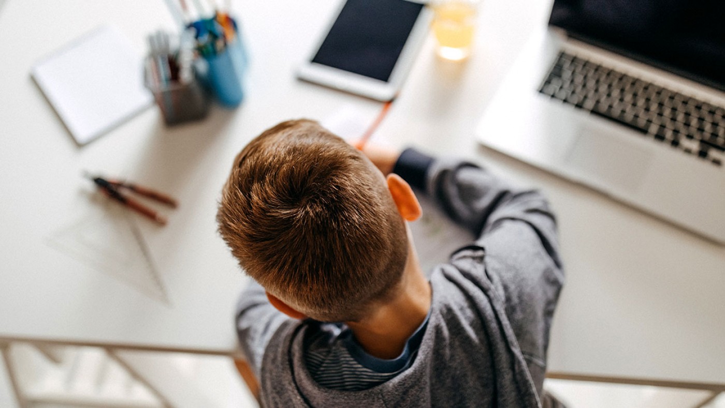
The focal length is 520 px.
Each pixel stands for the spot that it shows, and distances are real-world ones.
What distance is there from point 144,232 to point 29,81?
459 mm

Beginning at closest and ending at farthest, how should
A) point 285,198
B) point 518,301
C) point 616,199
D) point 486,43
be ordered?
point 285,198 < point 518,301 < point 616,199 < point 486,43

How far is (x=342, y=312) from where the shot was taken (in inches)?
23.5

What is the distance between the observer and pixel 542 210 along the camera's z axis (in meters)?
0.80

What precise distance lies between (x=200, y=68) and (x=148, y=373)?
2.04 feet

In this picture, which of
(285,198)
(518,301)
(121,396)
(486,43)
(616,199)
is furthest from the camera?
(121,396)

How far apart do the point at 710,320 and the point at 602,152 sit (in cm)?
30

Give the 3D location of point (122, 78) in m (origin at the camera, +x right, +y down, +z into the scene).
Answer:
(-0.48, -0.25, 1.04)

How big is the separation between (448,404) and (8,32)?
1.18 meters

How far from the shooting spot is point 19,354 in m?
1.23

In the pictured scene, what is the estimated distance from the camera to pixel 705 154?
0.84 meters

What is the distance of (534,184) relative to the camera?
0.87 metres

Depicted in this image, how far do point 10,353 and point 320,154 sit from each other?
825 millimetres

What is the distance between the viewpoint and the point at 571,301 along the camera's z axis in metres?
0.77

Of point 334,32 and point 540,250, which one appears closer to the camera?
point 540,250

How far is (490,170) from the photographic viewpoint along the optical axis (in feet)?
2.91

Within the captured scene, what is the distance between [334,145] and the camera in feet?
1.91

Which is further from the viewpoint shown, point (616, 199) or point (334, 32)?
point (334, 32)

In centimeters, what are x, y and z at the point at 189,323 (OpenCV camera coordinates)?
(-26, 18, 80)

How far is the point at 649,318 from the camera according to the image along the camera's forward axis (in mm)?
747

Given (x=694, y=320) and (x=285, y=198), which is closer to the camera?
(x=285, y=198)

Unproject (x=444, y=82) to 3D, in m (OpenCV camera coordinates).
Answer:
(0.16, -0.23, 1.00)

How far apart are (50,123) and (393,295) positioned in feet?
2.57
